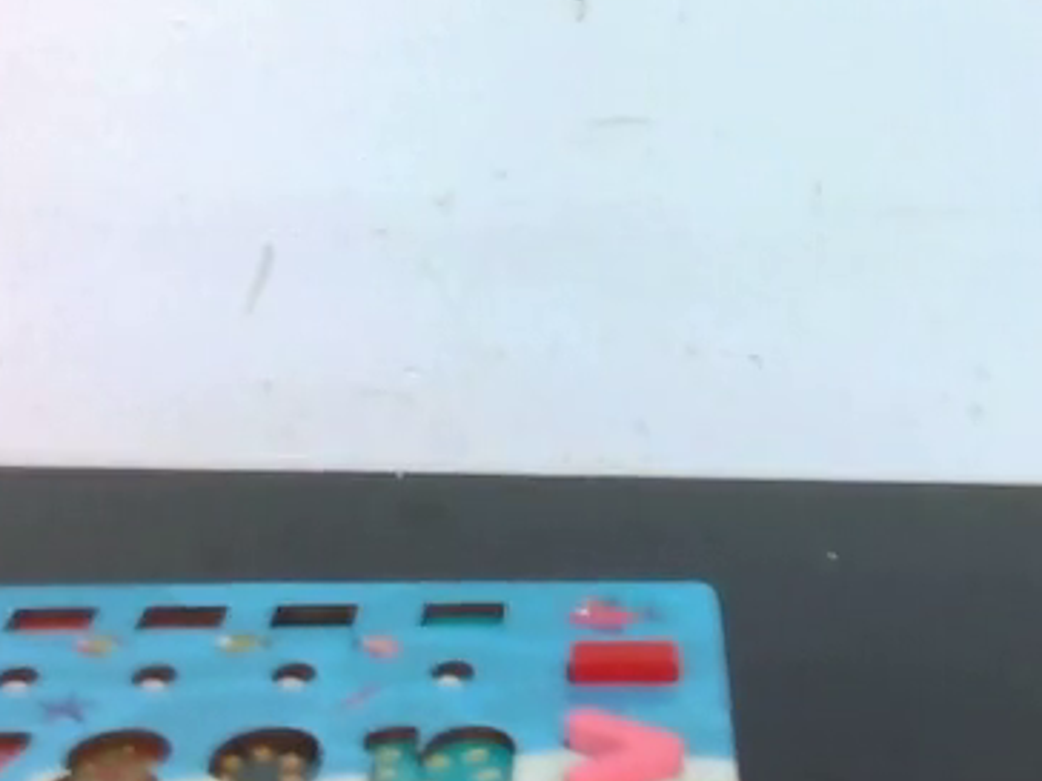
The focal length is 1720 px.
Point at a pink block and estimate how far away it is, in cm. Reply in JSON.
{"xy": [631, 756], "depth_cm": 44.0}
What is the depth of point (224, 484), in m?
0.59
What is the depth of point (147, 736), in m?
0.45
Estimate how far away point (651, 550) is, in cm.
54.7
